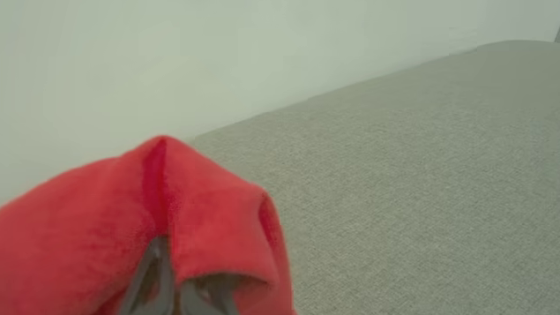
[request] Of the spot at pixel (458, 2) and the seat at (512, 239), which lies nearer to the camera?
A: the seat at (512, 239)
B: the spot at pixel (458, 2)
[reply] A
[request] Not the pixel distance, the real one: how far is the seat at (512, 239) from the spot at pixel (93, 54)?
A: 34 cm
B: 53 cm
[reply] A
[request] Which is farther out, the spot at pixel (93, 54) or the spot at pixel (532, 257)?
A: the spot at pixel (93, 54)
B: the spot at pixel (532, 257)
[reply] A
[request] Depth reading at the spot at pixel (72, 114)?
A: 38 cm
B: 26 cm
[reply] A
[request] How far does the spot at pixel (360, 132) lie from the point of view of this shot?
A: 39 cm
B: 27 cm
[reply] A
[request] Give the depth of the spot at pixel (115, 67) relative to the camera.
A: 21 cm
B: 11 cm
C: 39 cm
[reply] C
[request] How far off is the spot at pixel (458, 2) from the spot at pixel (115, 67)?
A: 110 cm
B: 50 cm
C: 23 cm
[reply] B
